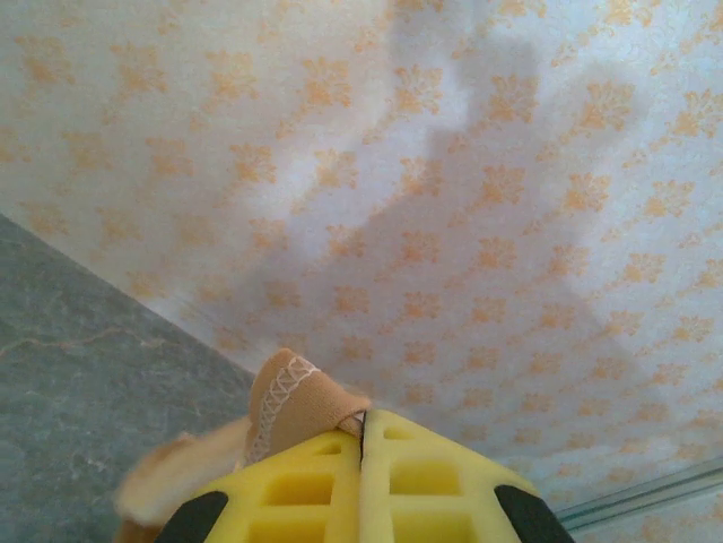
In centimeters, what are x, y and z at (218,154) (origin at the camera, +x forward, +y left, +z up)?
(49.2, 15.3, 13.1)

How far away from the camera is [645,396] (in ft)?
2.265

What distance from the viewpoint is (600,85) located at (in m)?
0.428

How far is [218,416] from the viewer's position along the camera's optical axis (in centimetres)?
61.3

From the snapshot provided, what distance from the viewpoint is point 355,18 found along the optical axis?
406 millimetres

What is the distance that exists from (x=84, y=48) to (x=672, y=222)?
2.164ft

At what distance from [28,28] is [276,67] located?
0.786ft

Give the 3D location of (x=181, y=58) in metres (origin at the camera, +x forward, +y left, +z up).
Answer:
(0.434, 0.172, 0.211)

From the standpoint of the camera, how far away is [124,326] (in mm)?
589

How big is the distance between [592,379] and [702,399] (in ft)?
0.599

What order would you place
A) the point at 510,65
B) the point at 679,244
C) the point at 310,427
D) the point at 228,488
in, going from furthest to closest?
the point at 679,244 > the point at 510,65 > the point at 310,427 > the point at 228,488

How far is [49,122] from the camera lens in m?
0.479

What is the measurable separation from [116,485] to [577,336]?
1.993 feet

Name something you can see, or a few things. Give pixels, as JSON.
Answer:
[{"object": "t-shirt", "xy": [296, 394]}]

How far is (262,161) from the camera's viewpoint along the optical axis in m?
0.494

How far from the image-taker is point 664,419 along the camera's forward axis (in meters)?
0.719

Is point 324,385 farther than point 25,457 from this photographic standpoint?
No

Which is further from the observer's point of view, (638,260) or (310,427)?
(638,260)
